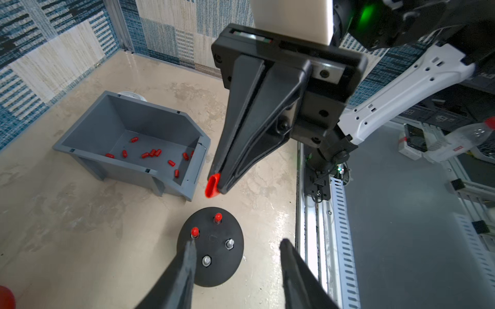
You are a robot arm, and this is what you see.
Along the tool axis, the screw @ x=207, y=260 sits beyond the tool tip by 4.0 inches.
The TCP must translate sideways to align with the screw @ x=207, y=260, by 1.9 inches left.
